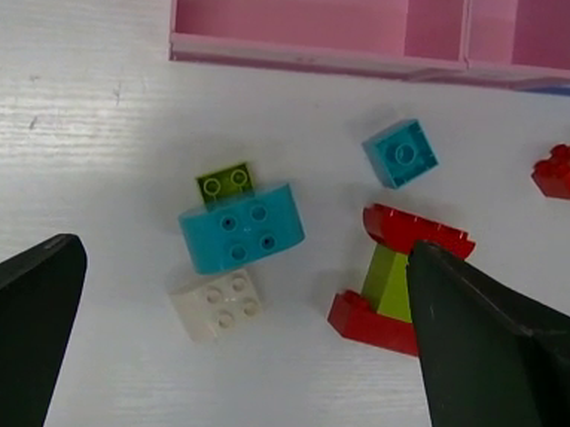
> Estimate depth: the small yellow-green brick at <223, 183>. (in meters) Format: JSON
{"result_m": 0.337}
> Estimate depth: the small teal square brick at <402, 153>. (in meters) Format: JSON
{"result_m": 0.361}
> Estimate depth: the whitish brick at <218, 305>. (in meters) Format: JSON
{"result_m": 0.337}
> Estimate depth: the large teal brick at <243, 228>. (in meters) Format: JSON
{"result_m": 0.297}
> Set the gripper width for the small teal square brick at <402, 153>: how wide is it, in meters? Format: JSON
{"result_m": 0.037}
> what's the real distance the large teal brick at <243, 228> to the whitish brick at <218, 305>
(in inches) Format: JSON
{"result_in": 2.5}
